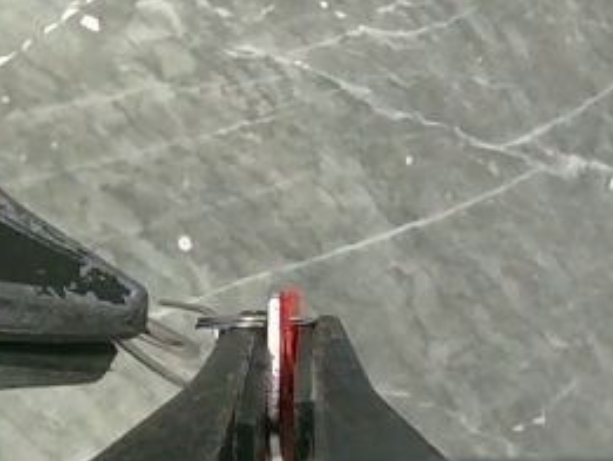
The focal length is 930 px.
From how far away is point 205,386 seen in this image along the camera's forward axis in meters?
0.108

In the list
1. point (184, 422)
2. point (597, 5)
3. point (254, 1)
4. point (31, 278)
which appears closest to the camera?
point (184, 422)

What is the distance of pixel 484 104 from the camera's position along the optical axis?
0.515m

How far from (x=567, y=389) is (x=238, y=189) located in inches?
8.86

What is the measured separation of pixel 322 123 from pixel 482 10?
0.122 meters

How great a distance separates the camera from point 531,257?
0.522 m

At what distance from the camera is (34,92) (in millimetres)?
422

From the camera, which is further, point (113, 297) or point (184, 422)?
point (113, 297)

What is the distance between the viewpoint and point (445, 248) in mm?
500

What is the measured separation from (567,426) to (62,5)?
0.353 m

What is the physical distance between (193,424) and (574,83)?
48.8cm

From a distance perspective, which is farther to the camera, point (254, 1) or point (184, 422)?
point (254, 1)

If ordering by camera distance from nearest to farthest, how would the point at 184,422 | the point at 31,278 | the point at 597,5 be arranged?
the point at 184,422 → the point at 31,278 → the point at 597,5

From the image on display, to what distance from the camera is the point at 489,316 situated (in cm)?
50.9

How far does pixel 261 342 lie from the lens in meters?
0.127

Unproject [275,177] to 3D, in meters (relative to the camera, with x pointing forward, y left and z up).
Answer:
(0.465, 0.015, 0.027)

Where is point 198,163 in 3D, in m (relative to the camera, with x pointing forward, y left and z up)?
(0.449, 0.052, 0.033)

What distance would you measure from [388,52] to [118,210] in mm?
168

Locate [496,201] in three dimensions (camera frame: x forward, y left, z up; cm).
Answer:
(51.5, -10.7, 1.7)

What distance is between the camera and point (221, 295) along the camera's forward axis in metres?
0.451

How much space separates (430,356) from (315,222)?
0.097 metres

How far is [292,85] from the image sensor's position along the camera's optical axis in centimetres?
47.1
